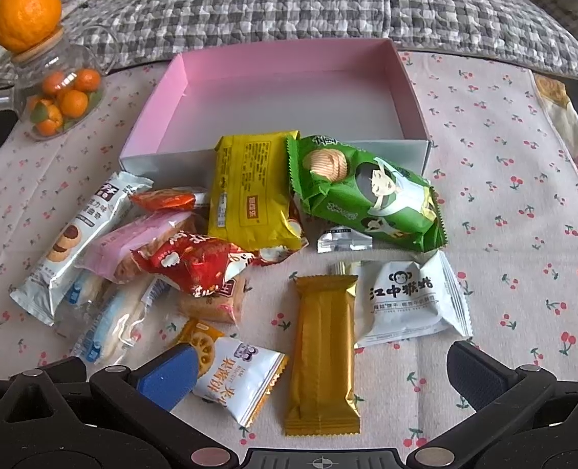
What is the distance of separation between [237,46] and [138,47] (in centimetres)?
17.4

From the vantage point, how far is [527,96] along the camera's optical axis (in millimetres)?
387

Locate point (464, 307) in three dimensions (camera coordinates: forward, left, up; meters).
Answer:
(0.232, -0.116, -0.048)

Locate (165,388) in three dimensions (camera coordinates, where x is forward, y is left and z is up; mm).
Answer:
(100, 36, -44)

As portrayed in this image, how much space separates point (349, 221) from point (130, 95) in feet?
1.24

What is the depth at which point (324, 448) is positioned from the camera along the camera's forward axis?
7.46 inches

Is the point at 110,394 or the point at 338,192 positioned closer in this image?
the point at 110,394

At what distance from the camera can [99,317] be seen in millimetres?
233

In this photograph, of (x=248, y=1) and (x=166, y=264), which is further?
(x=248, y=1)

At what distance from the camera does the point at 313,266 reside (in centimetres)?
26.6

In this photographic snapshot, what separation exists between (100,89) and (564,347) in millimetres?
588

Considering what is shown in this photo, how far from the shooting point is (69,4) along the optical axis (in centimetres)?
67.1

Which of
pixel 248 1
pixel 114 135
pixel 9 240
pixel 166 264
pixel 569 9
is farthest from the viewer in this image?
pixel 569 9

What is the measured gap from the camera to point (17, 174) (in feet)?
1.31

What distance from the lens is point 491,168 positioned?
314mm

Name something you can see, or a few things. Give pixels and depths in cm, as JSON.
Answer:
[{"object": "checked blanket", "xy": [323, 2], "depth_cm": 43.6}, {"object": "pink-lined open box", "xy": [282, 99], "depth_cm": 39.8}, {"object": "white pouch", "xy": [407, 303], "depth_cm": 22.6}, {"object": "yellow pack", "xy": [251, 188], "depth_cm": 24.5}, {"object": "green chip bag", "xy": [367, 191], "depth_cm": 23.1}, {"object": "red wrapper", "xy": [192, 266], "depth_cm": 21.5}]

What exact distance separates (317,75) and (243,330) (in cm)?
31.6

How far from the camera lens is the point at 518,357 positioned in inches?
8.11
